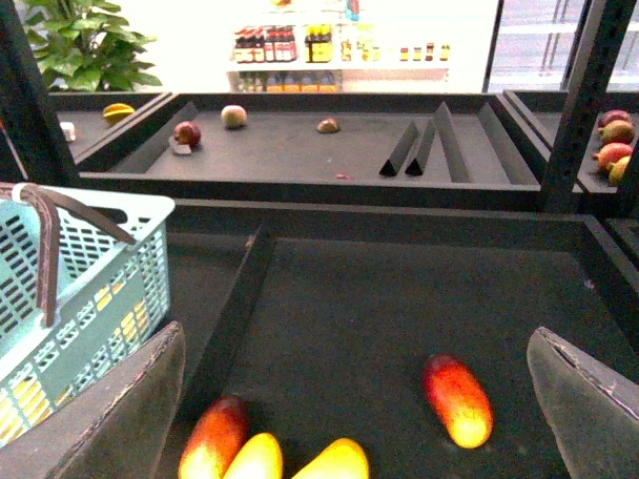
<question>Camera distance of the surface at column 94, row 252 in centimeters? No need to be exact. Format: JSON</question>
<answer>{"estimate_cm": 64}</answer>
<question>Which lies at a shorter distance from the camera: the surface at column 246, row 384 or the surface at column 48, row 443? Format: JSON</question>
<answer>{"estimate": "surface at column 48, row 443"}</answer>
<question>Estimate the distance between the camera and the surface at column 57, row 349. Report lengths in centimeters. No need to be exact. Format: JSON</question>
<answer>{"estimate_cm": 42}</answer>
<question>The surface at column 19, row 381 and the surface at column 362, row 471: which one is nearer to the camera? Format: JSON</question>
<answer>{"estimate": "surface at column 19, row 381"}</answer>
<question>how far away is the surface at column 19, row 381 from the surface at column 48, row 443
Report lengths in centimeters. No need to be exact. Format: JSON</question>
<answer>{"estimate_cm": 39}</answer>
